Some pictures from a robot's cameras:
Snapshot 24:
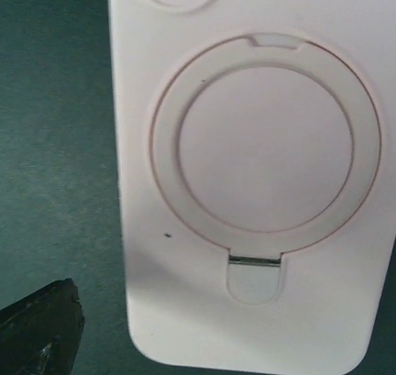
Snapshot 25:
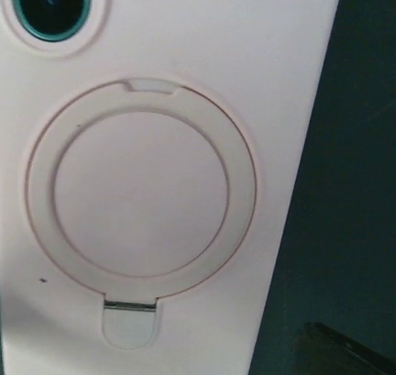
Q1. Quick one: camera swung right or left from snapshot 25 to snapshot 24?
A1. Left

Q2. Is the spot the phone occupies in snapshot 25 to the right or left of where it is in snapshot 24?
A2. Left

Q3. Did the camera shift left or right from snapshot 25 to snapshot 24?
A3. Left

